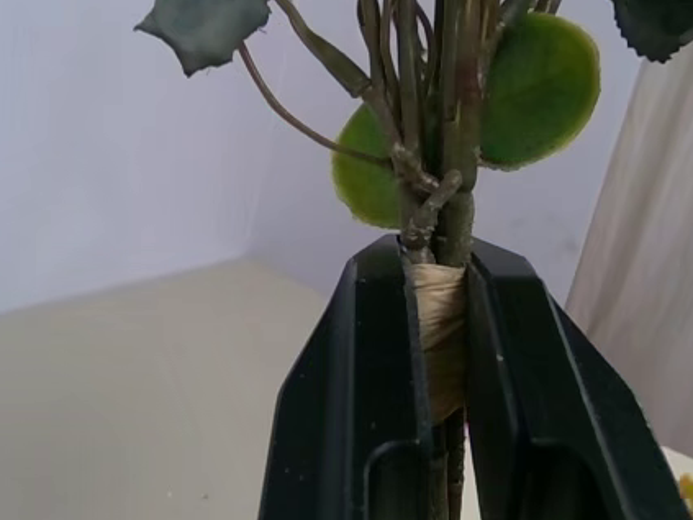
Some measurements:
Operator: Let me know the depth of the spot at pixel column 688, row 207.
1. 164.8 centimeters
2. 94.5 centimeters
Robot: 2
Operator: What depth does the camera see the spot at pixel column 436, row 176 at?
1. 5.3 centimeters
2. 17.0 centimeters
3. 9.5 centimeters
Robot: 3
Operator: Checking: how far is the spot at pixel column 267, row 286 from my camera right now?
1. 88.9 centimeters
2. 127.8 centimeters
3. 61.8 centimeters
4. 43.0 centimeters
Robot: 1
Operator: Please report the distance between the lens and the spot at pixel column 603, row 225.
1. 47.0 centimeters
2. 100.2 centimeters
Robot: 2
Operator: what depth is the spot at pixel column 600, row 261 at
1. 101.2 centimeters
2. 190.0 centimeters
3. 28.7 centimeters
4. 53.9 centimeters
Robot: 1
Operator: Which one's further back, the spot at pixel column 185, row 246 or the spot at pixel column 148, row 27?
1. the spot at pixel column 185, row 246
2. the spot at pixel column 148, row 27
Robot: 1
